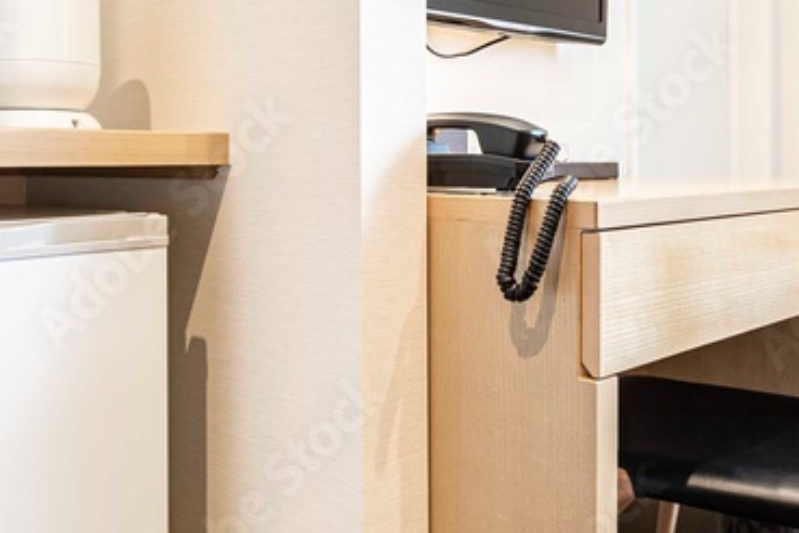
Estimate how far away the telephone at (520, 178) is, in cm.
116.2
